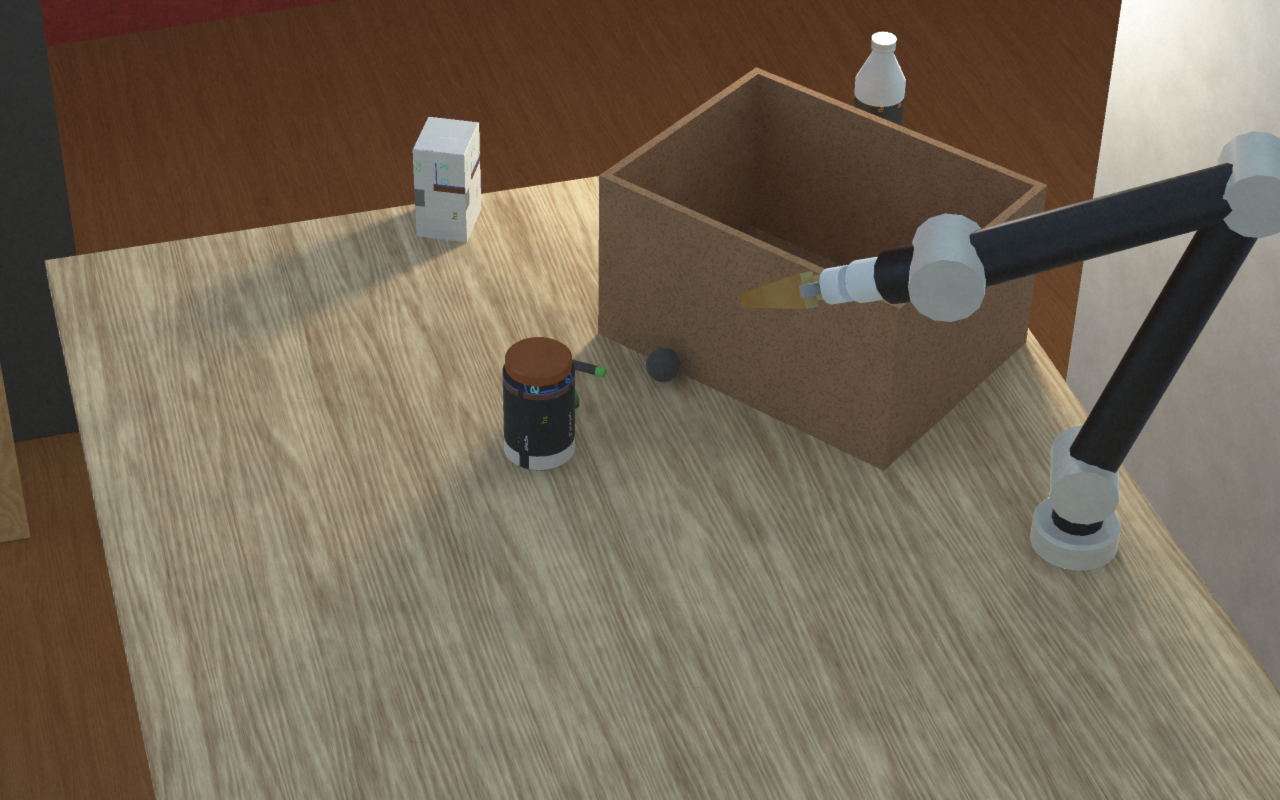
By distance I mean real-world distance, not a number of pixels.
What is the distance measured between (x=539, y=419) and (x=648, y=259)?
251 millimetres

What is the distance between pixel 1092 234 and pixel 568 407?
25.53 inches

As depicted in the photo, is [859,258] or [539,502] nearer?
[539,502]

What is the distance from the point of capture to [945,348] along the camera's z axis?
9.355 ft

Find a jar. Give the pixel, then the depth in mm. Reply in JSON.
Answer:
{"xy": [539, 403], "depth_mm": 2774}

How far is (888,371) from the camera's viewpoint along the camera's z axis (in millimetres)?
2768

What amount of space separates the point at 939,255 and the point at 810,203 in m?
0.751

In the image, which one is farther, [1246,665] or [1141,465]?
[1141,465]

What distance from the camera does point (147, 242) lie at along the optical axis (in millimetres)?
4753

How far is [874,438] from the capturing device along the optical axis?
2.832 meters

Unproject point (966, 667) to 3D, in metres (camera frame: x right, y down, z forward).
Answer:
(0.327, 0.268, 2.608)

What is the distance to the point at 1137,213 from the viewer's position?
2.420 meters

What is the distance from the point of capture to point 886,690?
2.581 meters

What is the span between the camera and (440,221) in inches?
124.63

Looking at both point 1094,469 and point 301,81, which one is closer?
point 1094,469

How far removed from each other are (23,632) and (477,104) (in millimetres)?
1643

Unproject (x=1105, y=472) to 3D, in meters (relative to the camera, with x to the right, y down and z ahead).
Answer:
(0.475, 0.074, 2.656)

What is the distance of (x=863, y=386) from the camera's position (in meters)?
2.803
